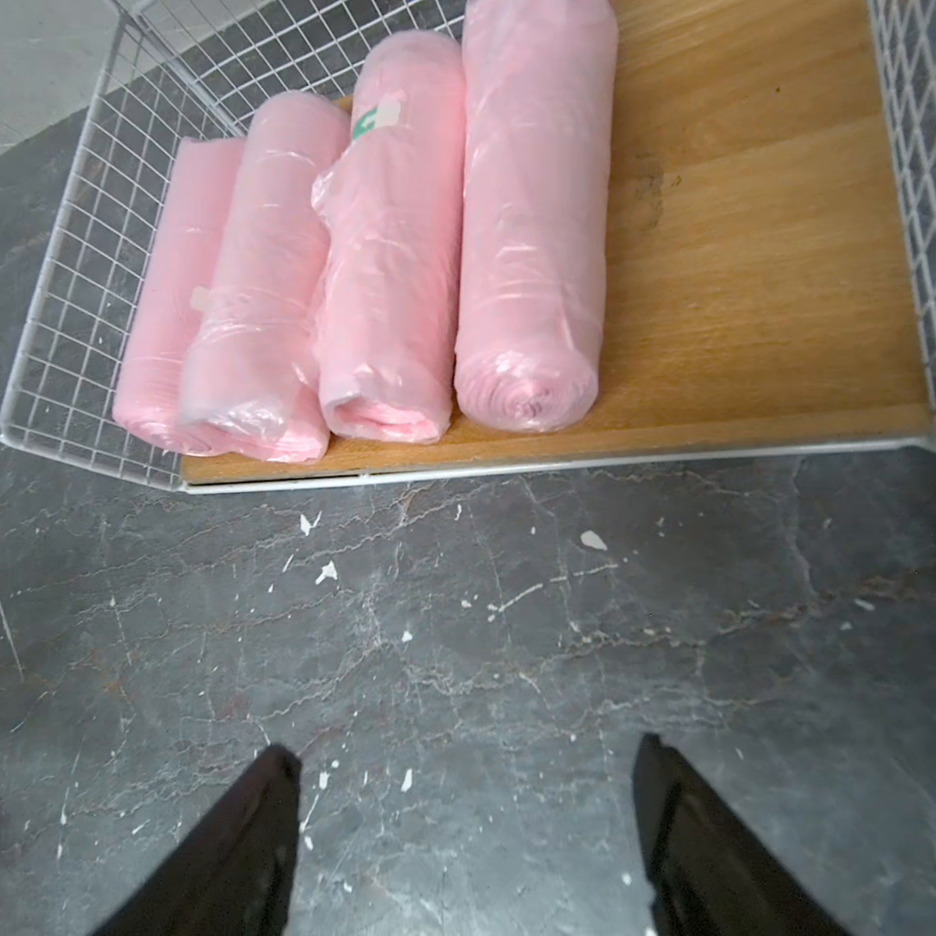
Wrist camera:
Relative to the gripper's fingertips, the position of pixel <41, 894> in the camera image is lower.
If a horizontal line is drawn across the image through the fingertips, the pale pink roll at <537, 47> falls above it.
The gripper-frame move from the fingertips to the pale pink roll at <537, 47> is 0.017 m right, 0.124 m up and 0.136 m forward.
